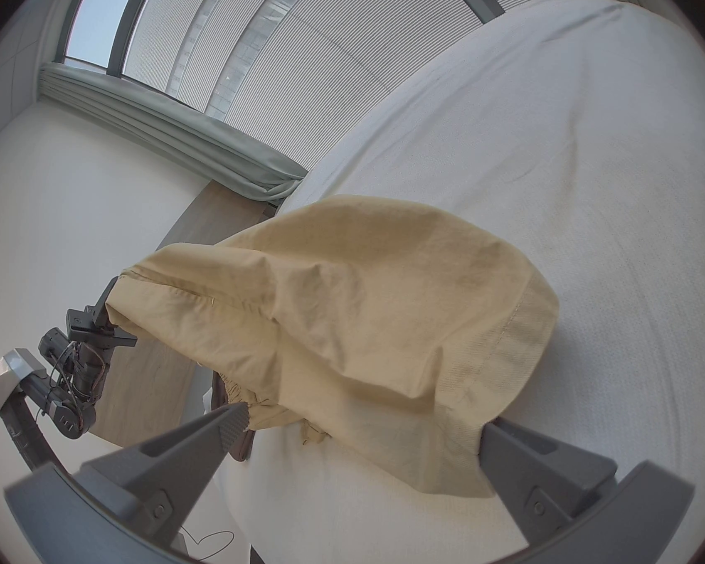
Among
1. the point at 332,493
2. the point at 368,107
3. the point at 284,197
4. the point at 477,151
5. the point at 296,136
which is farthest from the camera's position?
the point at 284,197

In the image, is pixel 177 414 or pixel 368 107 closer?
pixel 177 414

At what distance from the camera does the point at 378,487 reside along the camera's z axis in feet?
0.408

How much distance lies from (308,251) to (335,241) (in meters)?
0.026

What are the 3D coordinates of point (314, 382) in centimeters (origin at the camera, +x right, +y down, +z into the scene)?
(-2.9, 7.5, 15.0)

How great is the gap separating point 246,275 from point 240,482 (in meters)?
0.402

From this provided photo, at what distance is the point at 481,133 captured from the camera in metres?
0.218

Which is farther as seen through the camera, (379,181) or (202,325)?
(379,181)

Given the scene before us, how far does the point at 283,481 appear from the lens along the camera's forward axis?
19.9 cm

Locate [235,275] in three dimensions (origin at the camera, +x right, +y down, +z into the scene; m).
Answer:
(-0.098, -0.006, 0.167)

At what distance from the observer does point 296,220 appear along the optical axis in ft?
0.590

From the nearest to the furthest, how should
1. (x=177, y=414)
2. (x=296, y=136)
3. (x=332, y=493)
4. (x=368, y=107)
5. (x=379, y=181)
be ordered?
(x=332, y=493) < (x=379, y=181) < (x=177, y=414) < (x=368, y=107) < (x=296, y=136)

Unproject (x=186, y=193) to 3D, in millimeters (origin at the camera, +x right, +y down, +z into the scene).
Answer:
(-959, -531, 1015)

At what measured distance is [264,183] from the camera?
1.171 m

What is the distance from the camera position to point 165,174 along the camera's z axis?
0.960 metres

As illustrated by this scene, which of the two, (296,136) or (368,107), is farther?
(296,136)

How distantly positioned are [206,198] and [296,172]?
0.547m

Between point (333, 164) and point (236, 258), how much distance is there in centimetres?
70.9

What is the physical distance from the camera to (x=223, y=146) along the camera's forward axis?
3.204 ft

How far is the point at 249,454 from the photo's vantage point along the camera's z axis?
0.285 meters

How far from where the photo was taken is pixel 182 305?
0.178 metres

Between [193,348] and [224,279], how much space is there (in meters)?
0.068

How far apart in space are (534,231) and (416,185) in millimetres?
176
